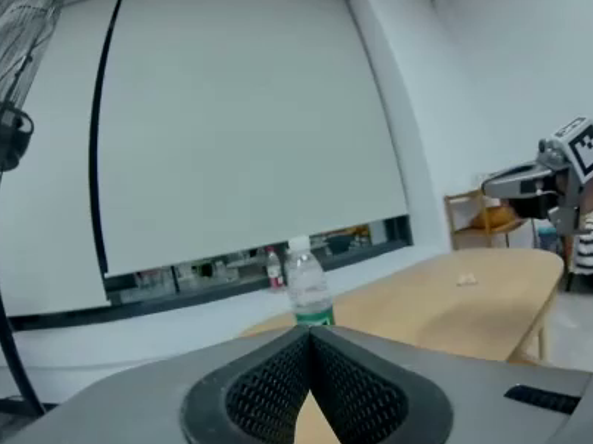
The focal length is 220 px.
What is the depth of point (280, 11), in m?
1.229
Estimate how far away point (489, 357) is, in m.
0.243
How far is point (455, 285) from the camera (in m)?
0.532
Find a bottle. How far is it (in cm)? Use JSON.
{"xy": [305, 293], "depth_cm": 30.9}
